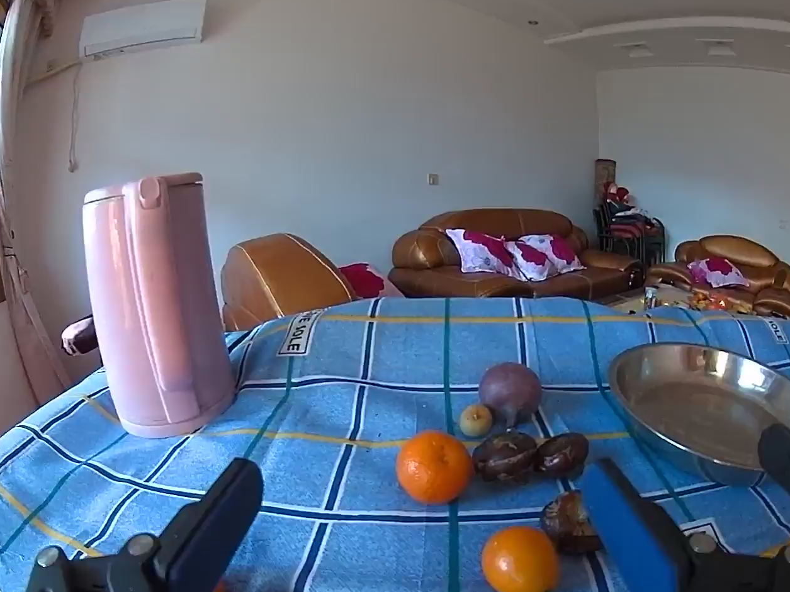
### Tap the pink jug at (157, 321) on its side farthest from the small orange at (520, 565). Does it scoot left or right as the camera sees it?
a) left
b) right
b)

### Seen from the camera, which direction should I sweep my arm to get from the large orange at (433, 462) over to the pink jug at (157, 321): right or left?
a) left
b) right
a)

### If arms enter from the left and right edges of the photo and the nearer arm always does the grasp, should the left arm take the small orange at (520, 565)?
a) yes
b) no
b)

